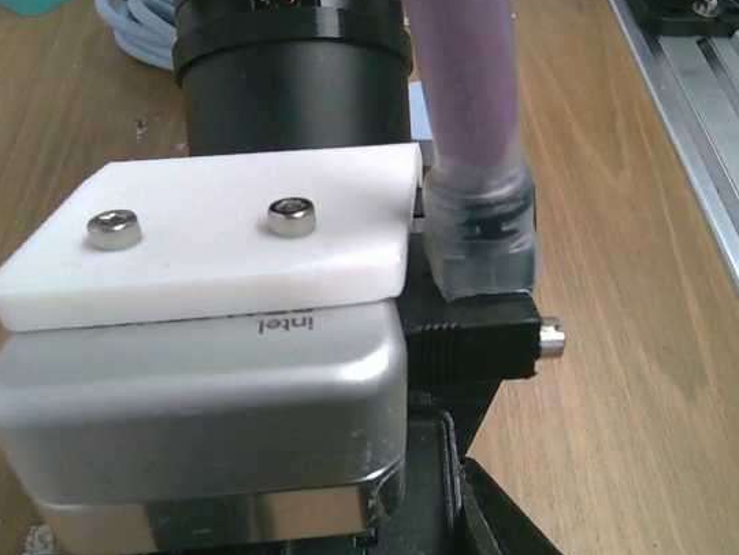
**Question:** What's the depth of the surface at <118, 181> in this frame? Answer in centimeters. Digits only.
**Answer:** 7

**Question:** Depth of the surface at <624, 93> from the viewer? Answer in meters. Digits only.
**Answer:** 0.29

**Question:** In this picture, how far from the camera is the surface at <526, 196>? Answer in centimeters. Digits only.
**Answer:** 6

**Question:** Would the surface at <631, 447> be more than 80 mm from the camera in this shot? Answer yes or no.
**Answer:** Yes.

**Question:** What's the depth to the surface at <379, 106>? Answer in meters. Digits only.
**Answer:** 0.12

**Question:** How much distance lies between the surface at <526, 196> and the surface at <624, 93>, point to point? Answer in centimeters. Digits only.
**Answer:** 27

